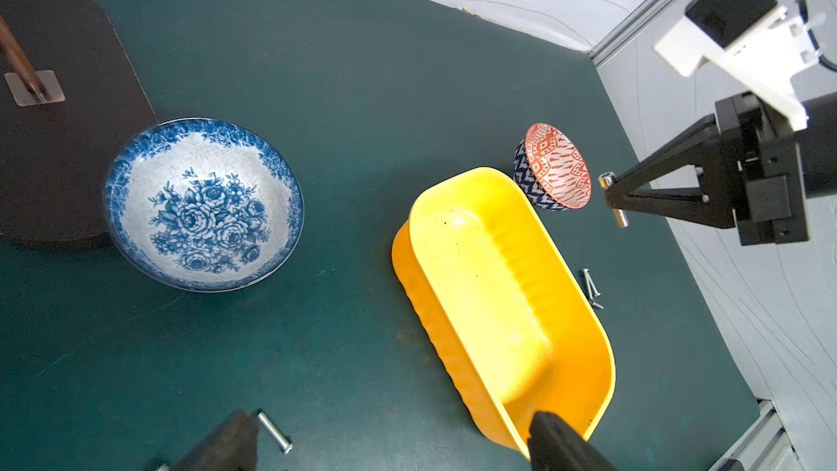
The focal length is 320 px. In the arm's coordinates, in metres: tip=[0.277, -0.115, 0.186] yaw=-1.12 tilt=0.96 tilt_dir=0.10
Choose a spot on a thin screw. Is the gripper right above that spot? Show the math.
Thin screw: pixel (283, 440)
Spot straight below the gripper: (293, 410)
Gap right in the image ≈ -0.005 m
Gap up in the image ≈ -0.018 m
Image right, in the arm's axes = (cos(yaw), sin(yaw)) = (cos(-1.12), sin(-1.12)) = (0.436, -0.900)
Image up, in the arm's axes = (-sin(yaw), cos(yaw)) = (0.900, 0.436)
Move = gap right · image right + gap up · image up = -0.005 · (0.436, -0.900) + (-0.018) · (0.900, 0.436) = (-0.018, -0.003) m
Target = tip + move = (0.277, -0.115) + (-0.018, -0.003) = (0.259, -0.118) m
Distance to move = √((-0.018)² + (-0.003)²) = 0.018 m
Lined up (within 0.02 m)? 0.018 < 0.02, so yes
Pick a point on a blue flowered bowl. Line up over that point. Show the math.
Blue flowered bowl: pixel (204, 202)
Spot straight below the gripper: (293, 410)
Gap right in the image ≈ -0.086 m
Gap up in the image ≈ 0.138 m
Image right, in the arm's axes = (cos(yaw), sin(yaw)) = (cos(-1.12), sin(-1.12)) = (0.436, -0.900)
Image up, in the arm's axes = (-sin(yaw), cos(yaw)) = (0.900, 0.436)
Move = gap right · image right + gap up · image up = -0.086 · (0.436, -0.900) + 0.138 · (0.900, 0.436) = (0.087, 0.138) m
Target = tip + move = (0.277, -0.115) + (0.087, 0.138) = (0.364, 0.023) m
Distance to move = √(0.087² + 0.138²) = 0.163 m
Lined up before moving (within 0.02 m)? 0.163 ≥ 0.02, so no
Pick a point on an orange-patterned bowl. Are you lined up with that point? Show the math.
Orange-patterned bowl: pixel (565, 180)
Spot straight below the gripper: (293, 410)
Gap right in the image ≈ 0.326 m
Gap up in the image ≈ 0.263 m
Image right, in the arm's axes = (cos(yaw), sin(yaw)) = (cos(-1.12), sin(-1.12)) = (0.436, -0.900)
Image up, in the arm's axes = (-sin(yaw), cos(yaw)) = (0.900, 0.436)
Move = gap right · image right + gap up · image up = 0.326 · (0.436, -0.900) + 0.263 · (0.900, 0.436) = (0.379, -0.179) m
Target = tip + move = (0.277, -0.115) + (0.379, -0.179) = (0.656, -0.294) m
Distance to move = √(0.379² + (-0.179)²) = 0.419 m
Lined up (within 0.02 m)? 0.419 ≥ 0.02, so no
